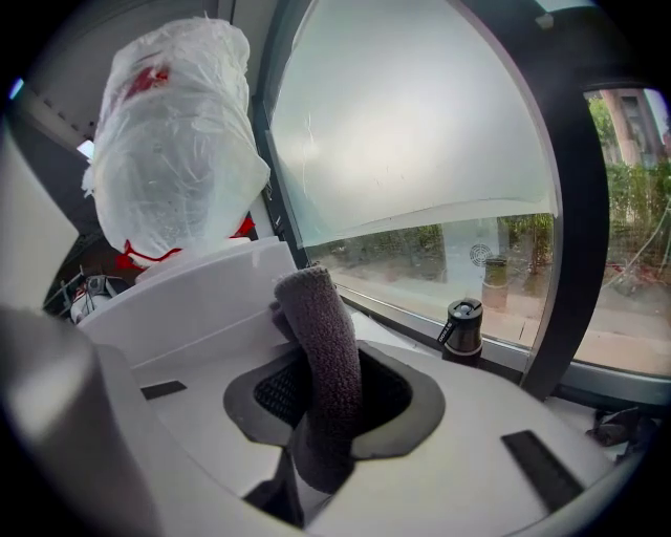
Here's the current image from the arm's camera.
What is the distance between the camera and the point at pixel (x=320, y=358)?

around 2.9 inches

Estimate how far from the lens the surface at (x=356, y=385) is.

around 3.0 inches

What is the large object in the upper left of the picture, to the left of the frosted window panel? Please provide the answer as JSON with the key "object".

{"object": "white translucent plastic bag with a red drawstring"}

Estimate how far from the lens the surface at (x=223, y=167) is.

around 5.2 inches

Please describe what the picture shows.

The picture shows a fisheye view of a fuzzy grey cloth-like item resting in a dark-rimmed opening in a white surface, with a wrapped plastic bag, a dark cylindrical container and partly frosted windows behind it.

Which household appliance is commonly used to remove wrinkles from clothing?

A clothes iron.

